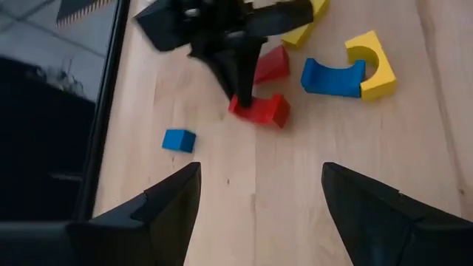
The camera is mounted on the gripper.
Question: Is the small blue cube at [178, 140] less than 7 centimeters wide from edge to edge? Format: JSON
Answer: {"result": true}

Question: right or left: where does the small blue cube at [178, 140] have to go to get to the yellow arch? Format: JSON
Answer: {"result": "right"}

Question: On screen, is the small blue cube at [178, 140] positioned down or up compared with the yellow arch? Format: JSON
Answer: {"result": "down"}

